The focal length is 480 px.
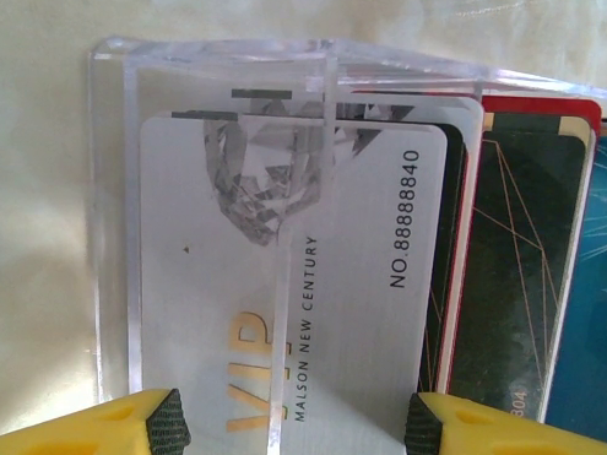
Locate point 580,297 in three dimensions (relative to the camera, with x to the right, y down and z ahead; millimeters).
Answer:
(66, 17, 116)

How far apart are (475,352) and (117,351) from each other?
0.258ft

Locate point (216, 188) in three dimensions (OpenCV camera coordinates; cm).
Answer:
(-1.6, -0.7, 8.9)

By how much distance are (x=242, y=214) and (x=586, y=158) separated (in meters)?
0.070

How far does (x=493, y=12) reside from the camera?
18.9cm

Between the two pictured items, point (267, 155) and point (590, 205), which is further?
point (590, 205)

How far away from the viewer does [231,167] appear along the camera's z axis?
0.088m

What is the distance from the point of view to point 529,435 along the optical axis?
2.79 inches

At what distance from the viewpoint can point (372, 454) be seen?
0.091 meters

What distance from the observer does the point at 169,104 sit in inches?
3.82

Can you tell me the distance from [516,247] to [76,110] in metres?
0.092

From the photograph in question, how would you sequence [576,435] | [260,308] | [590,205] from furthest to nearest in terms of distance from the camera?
[590,205] → [260,308] → [576,435]

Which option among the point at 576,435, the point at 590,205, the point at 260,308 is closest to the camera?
the point at 576,435

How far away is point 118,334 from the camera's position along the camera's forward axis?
0.104m

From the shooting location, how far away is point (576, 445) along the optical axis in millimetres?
68

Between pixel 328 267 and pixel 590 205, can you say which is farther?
pixel 590 205

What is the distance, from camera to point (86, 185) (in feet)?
0.308

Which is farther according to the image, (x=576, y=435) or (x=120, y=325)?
(x=120, y=325)

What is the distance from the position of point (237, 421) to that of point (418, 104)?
71 mm

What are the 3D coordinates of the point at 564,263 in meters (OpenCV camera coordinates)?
(0.055, 0.007, 0.101)

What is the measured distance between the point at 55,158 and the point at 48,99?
1.1 cm

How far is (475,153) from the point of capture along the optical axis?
0.282ft
